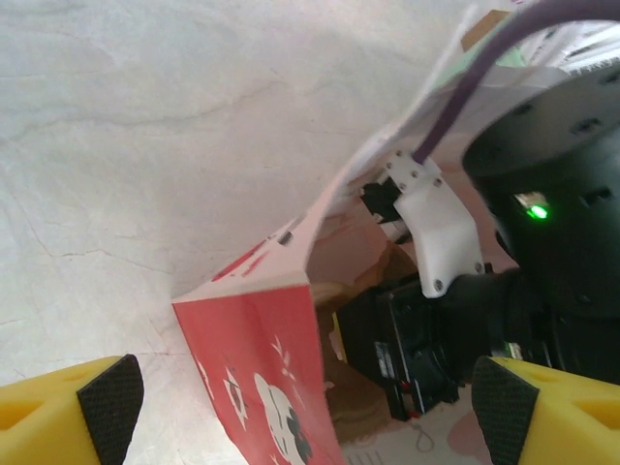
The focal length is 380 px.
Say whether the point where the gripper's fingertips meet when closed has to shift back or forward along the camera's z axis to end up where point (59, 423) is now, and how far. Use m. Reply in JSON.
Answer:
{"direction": "back", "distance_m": 0.028}

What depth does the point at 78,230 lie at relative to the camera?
312mm

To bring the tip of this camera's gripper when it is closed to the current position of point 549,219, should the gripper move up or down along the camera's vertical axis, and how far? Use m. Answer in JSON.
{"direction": "up", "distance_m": 0.039}

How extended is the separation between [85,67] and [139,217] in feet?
0.486

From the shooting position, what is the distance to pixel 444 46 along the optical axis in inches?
21.23

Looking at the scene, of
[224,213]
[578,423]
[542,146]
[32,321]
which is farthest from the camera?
[224,213]

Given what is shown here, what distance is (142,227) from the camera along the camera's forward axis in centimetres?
33.1

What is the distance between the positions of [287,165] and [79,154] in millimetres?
191

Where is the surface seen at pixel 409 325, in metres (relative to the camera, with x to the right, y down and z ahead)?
(0.051, 0.045, 0.185)

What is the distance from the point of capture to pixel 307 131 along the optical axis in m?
0.419

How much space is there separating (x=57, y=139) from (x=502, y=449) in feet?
1.215

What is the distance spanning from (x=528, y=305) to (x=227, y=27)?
0.399 metres

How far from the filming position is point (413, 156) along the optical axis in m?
0.198

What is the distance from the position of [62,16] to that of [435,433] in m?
0.449

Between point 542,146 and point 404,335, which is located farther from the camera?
point 404,335

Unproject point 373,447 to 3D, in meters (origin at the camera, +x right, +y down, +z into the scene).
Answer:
(0.039, 0.122, 0.216)

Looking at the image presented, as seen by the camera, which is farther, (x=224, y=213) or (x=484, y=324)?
(x=224, y=213)

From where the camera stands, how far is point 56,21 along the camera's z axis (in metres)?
0.342

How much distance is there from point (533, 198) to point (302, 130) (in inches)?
13.10

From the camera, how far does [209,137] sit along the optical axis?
374 mm

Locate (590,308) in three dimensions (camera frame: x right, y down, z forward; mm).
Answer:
(90, 24, 118)

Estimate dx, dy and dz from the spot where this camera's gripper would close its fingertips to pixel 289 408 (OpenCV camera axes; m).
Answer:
(-0.006, 0.024, 0.035)

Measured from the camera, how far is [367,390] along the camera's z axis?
0.244 m

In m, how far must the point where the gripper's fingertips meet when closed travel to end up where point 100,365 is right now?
0.047

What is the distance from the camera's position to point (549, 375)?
0.079m

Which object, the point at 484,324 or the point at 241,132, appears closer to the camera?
the point at 484,324

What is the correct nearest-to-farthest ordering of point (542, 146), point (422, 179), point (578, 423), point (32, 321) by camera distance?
point (578, 423) < point (542, 146) < point (422, 179) < point (32, 321)
